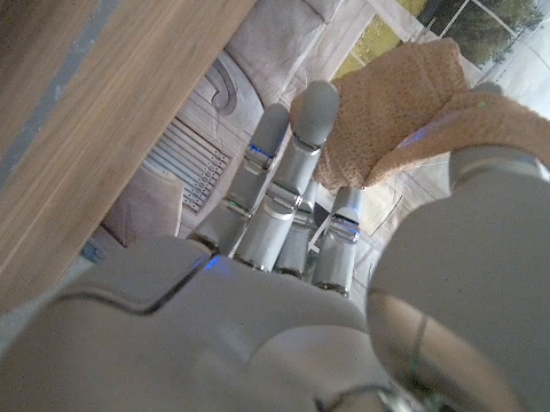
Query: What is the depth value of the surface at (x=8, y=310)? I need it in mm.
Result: Approximately 467 mm.
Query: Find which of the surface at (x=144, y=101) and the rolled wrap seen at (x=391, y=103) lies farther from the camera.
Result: The surface at (x=144, y=101).
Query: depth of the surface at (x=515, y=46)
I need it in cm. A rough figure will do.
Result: Approximately 43 cm.
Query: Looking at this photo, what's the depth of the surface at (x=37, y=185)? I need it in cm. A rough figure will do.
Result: Approximately 34 cm.
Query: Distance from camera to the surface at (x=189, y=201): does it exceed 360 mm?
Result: Yes.
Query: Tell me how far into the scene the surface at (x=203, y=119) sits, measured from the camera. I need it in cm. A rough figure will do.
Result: Approximately 54 cm.
